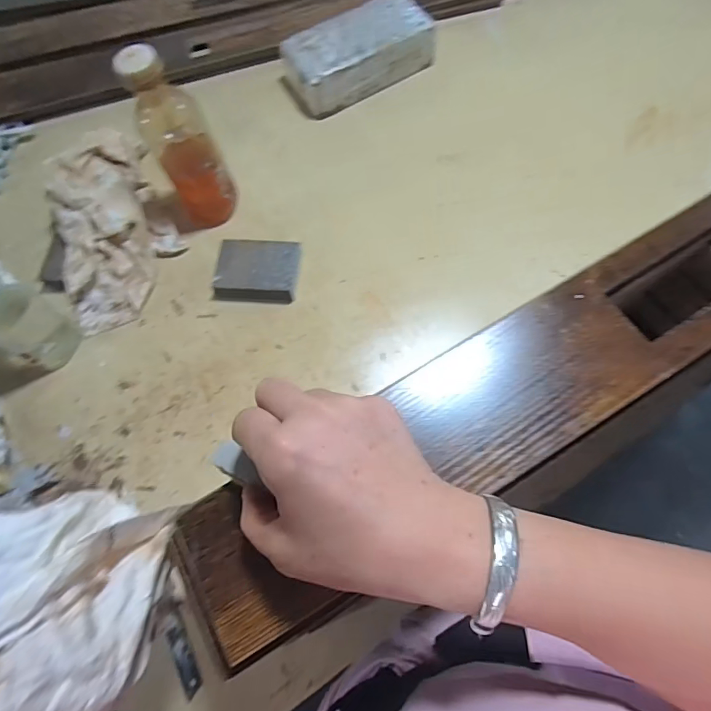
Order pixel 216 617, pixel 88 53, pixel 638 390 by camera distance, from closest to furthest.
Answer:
pixel 216 617 → pixel 638 390 → pixel 88 53

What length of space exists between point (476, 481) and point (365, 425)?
0.307 ft

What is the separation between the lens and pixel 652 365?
28.7 centimetres

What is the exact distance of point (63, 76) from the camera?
2.302ft

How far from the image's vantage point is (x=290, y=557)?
0.209 meters

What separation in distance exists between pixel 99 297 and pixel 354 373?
1.070ft

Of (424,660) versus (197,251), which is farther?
(197,251)

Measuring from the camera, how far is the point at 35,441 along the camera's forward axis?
0.496 m

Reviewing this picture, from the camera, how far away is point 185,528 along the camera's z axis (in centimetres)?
26.4

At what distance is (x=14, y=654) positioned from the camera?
180 mm

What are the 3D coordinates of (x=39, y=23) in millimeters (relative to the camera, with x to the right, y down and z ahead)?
(-500, -525, 727)

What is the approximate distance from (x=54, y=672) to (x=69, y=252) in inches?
19.20

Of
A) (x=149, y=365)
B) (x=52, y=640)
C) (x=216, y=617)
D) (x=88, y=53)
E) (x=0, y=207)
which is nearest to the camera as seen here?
(x=52, y=640)

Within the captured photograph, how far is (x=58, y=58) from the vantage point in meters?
0.694

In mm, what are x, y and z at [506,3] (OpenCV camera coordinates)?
(237, -553, 721)

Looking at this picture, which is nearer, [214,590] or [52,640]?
[52,640]

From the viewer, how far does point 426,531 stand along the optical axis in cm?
19.8

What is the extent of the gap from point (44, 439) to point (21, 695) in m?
0.382

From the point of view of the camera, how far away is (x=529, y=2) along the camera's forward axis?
72.0cm

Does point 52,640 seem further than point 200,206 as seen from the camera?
No

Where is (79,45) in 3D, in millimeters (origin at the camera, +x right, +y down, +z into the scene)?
(-426, -478, 709)

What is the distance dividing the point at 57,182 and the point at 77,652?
0.528 meters

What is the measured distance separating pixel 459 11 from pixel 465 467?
757 millimetres
